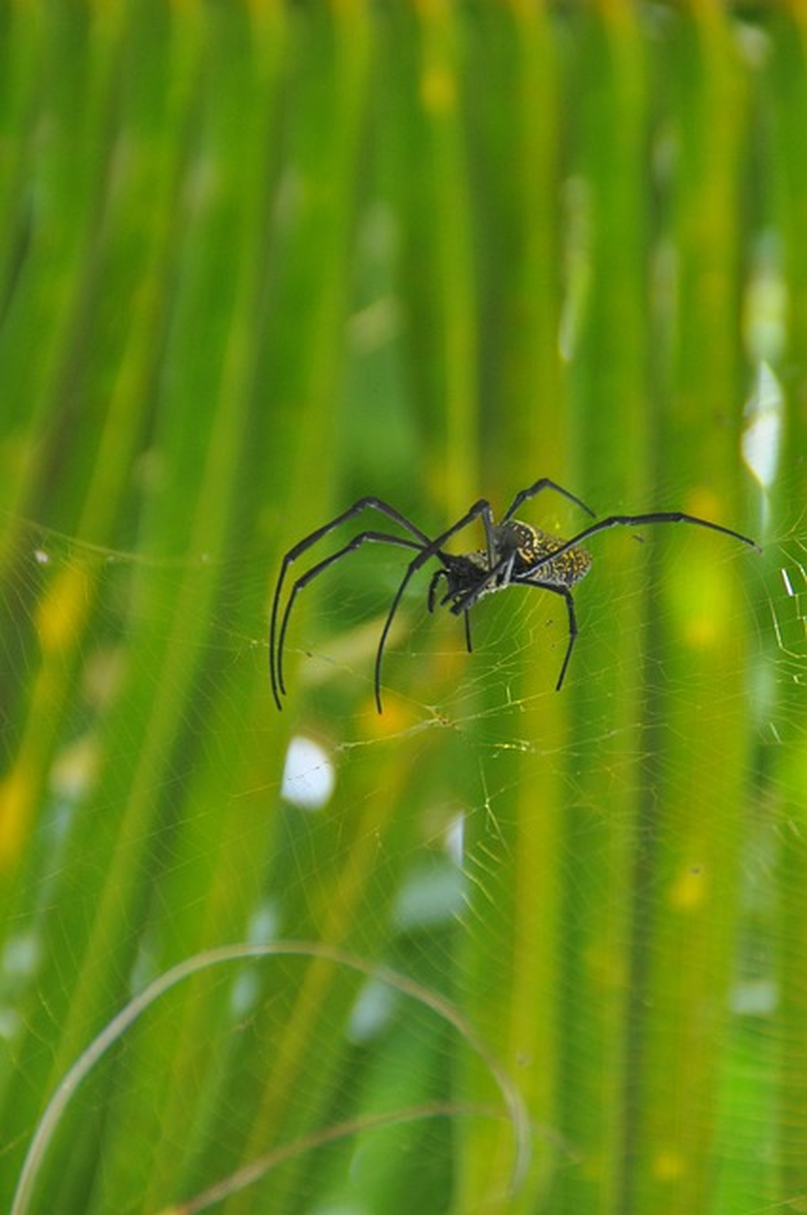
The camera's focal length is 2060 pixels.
Judging by eye, the spider seen at (468, 568) is 47.3 cm from the camera.
